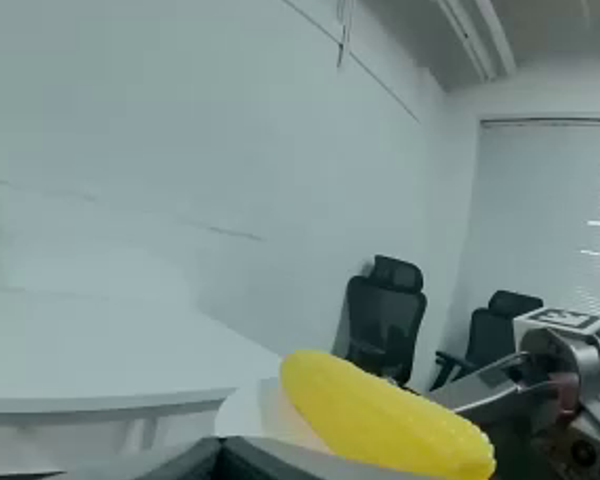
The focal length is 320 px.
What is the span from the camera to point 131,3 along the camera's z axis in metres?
0.898

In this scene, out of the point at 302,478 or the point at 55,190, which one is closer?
the point at 302,478

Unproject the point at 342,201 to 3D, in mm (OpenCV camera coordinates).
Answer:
(223, -206, 1733)

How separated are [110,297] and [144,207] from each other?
33.4 centimetres

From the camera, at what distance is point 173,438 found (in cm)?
103.4

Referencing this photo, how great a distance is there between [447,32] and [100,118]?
2604mm

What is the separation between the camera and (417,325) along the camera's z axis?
1.919m

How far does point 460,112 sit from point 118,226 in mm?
2686

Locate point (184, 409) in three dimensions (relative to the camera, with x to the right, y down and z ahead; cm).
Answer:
(-19.7, 30.5, 49.1)

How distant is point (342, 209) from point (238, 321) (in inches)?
32.19

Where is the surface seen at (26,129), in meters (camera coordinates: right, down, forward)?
(-0.776, -0.364, 0.707)

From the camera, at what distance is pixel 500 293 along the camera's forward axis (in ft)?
6.501

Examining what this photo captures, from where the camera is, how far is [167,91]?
102.6 cm

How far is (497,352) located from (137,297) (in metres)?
2.074

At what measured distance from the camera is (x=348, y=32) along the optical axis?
5.593 feet

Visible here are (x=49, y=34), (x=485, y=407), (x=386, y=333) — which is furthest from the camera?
(x=386, y=333)

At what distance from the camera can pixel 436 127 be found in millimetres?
2517

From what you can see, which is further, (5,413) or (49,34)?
(49,34)

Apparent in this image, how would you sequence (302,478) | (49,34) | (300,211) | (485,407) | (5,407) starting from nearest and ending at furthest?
1. (302,478)
2. (485,407)
3. (5,407)
4. (49,34)
5. (300,211)

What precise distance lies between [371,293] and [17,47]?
195.7 centimetres

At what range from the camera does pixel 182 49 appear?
105.1cm

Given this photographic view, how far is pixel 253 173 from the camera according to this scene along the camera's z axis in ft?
4.317
